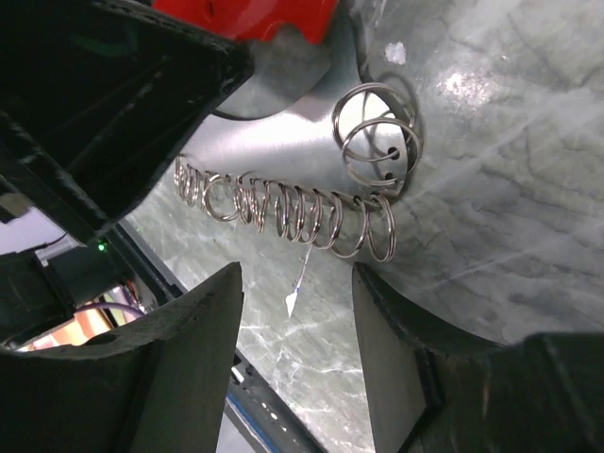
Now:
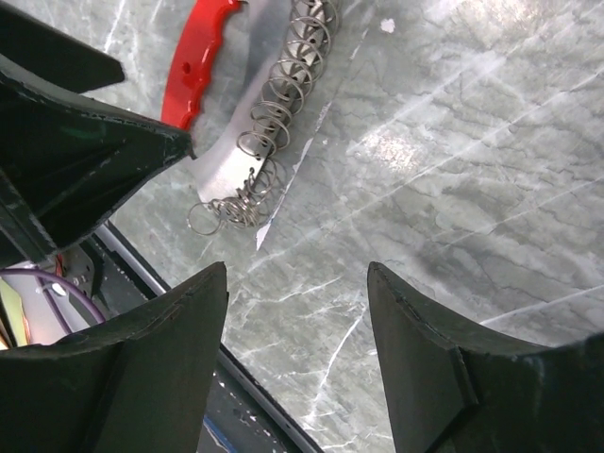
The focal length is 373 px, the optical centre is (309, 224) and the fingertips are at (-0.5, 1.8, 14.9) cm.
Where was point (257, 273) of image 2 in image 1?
[294, 338]
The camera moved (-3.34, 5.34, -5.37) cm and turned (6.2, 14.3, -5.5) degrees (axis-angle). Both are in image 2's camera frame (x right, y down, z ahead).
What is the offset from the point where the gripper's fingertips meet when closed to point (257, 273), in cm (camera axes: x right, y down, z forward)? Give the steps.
Match in image 1: (294, 338)
Lens distortion: small
Corrected for the turn = (294, 338) rotated by (-6.2, -14.3, 5.5) degrees = (181, 384)
Disparity in y = 384 − 273 = 111 px
Pixels from centre = 384 − 224 = 160 px
Depth = (focal length × move down − pixels from centre × move ahead) / disparity = (373 × 5.34 − 160 × (-5.37)) / 111 = (1991.82 − (-859.2)) / 111 = 2851.02 / 111 = 25.7 cm
Right of the camera = (x − centre x) × depth / focal length = (257 − 309) × 25.7 / 373 = -3.6 cm
Down from the camera = (y − centre y) × depth / focal length = (273 − 224) × 25.7 / 373 = 3.4 cm
From the fingertips = (right, down, depth) − fingertips = (-3.6, 3.4, 25.7) − (-0.5, 1.8, 14.9) = (-3.1, 1.6, 10.8) cm
Between the fingers? no
